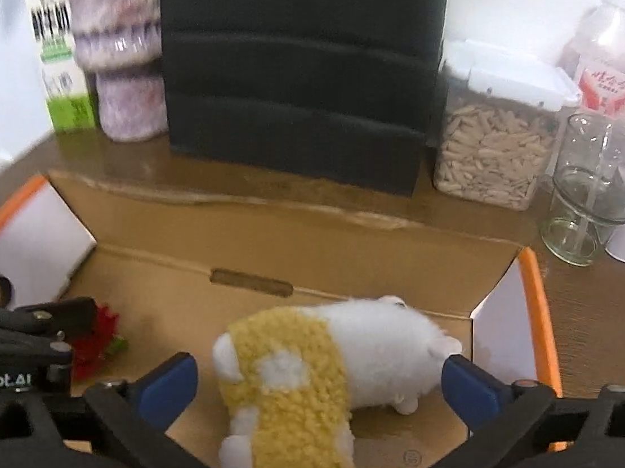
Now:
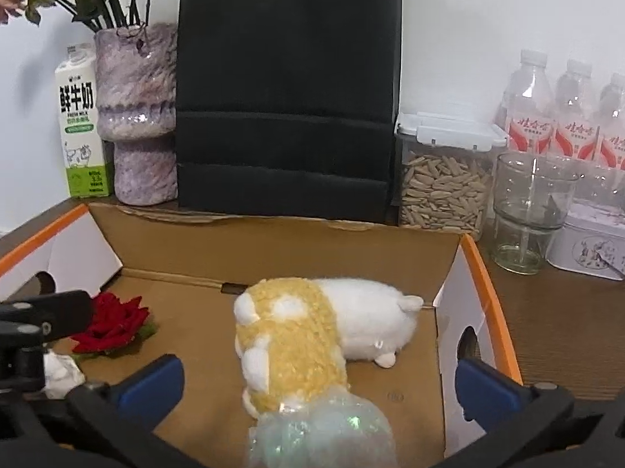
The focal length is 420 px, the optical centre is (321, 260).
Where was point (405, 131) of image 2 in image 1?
[453, 72]
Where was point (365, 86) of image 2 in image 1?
[404, 11]
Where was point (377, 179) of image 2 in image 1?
[412, 128]
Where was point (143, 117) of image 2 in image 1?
[124, 43]
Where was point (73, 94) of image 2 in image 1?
[46, 18]
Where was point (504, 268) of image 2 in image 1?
[555, 254]
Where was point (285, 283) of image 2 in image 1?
[282, 326]
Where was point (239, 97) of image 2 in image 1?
[239, 16]
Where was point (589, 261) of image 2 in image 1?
out of view
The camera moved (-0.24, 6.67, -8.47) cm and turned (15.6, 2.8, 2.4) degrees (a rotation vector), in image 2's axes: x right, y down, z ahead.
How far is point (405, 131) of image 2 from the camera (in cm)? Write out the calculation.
Same point in image 1: (453, 72)
Lens distortion: too large to triangulate
Estimated depth ≈ 41.1 cm
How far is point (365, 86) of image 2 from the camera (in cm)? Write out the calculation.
Same point in image 1: (404, 11)
Lens distortion: too large to triangulate
Estimated depth ≈ 39.4 cm
